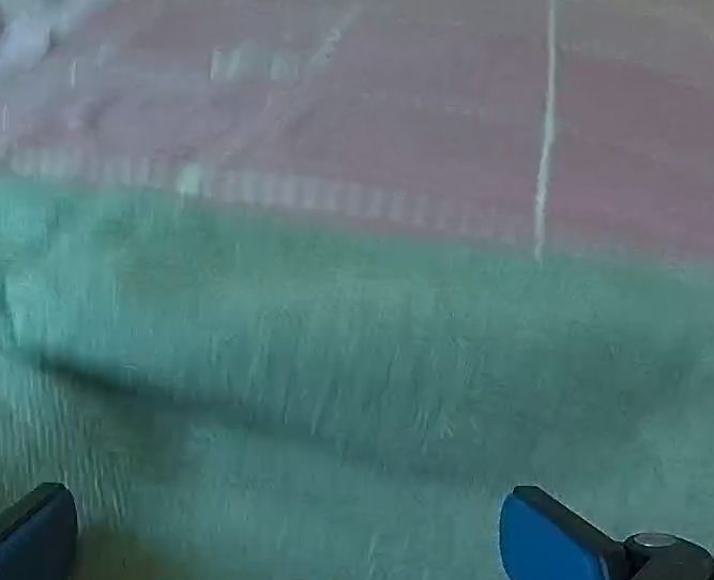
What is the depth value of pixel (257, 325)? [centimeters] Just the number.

19.7

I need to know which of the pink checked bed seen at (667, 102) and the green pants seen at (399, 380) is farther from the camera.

pink checked bed

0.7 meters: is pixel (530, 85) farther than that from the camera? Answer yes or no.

No.

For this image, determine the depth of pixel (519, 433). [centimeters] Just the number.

20.3

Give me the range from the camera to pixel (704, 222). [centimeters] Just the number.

35.7

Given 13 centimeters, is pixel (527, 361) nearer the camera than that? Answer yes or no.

No.

